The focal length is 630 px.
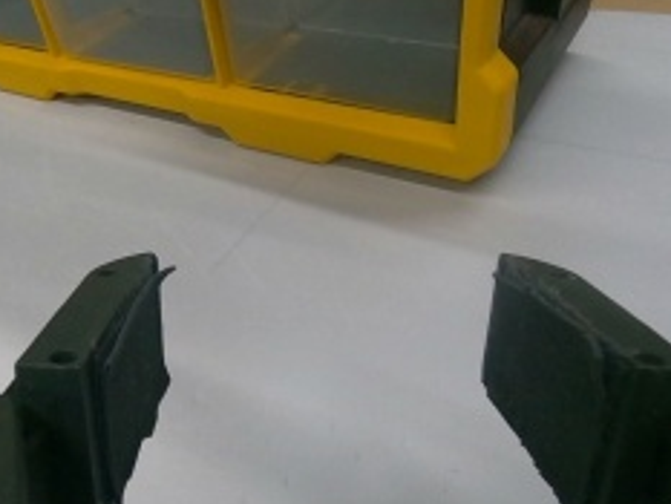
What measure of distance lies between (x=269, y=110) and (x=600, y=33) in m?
0.20

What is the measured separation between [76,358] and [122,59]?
0.30 meters

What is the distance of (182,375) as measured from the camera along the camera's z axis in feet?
0.68

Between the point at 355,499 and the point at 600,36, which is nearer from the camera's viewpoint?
the point at 355,499

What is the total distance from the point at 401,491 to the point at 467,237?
0.11m

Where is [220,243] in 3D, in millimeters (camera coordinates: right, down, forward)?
(-49, -3, 259)

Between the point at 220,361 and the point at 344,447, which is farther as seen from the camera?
the point at 220,361

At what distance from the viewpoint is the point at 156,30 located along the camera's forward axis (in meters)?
0.31

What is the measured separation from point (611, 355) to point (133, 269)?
67mm

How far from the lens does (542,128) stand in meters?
0.30

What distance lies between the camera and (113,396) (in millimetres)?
76

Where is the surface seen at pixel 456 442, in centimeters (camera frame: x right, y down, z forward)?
(3.5, 5.6, 18.6)

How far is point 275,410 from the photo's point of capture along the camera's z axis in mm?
196

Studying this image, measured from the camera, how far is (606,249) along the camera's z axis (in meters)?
0.24

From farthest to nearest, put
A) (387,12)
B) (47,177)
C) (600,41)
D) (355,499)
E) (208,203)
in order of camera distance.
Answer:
(600,41) > (47,177) > (208,203) > (387,12) > (355,499)

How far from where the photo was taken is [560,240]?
0.25 metres

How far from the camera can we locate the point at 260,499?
0.17m

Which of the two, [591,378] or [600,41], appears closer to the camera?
[591,378]

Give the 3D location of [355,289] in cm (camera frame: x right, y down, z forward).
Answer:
(0.7, 1.4, 23.5)

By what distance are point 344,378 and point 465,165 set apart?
0.10 m

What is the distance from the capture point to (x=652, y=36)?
1.192 ft

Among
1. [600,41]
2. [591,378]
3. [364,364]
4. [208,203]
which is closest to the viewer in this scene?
[591,378]

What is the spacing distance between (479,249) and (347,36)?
0.334ft
